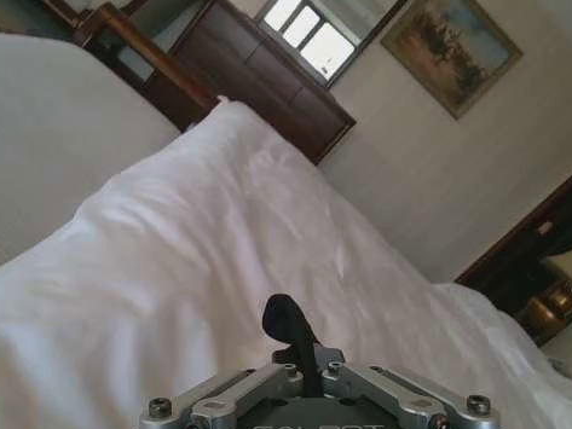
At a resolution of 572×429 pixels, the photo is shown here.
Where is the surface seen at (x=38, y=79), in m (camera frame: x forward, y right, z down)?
(0.984, -0.508, -0.277)

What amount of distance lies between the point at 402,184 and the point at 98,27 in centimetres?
267.0

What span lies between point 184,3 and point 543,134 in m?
2.71

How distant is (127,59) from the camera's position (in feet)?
11.15

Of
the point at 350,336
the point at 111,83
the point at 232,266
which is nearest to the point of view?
the point at 232,266

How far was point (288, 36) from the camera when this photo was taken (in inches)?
132.42

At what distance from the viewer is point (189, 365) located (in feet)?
0.96

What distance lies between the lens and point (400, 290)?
104.2cm

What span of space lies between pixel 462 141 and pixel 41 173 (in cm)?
338.8

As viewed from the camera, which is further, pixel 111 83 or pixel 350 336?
pixel 111 83

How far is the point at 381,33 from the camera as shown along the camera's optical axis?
11.106 ft

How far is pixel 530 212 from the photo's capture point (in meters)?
3.76

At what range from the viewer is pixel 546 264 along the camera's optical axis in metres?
2.61

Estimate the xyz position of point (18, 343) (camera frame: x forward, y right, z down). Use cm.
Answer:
(22.2, -12.9, 6.2)

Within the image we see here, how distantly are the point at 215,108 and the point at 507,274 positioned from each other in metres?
3.10

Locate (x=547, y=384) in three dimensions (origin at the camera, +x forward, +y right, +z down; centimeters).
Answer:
(129.7, 72.6, 47.4)

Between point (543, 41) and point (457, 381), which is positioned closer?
point (457, 381)

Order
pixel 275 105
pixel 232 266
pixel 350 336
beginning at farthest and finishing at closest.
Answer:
1. pixel 275 105
2. pixel 350 336
3. pixel 232 266

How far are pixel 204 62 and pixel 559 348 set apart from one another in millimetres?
2653

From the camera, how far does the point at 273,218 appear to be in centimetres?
75.6

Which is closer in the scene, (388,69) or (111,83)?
(111,83)

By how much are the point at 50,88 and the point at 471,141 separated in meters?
3.23

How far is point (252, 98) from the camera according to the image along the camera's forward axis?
3.04 metres
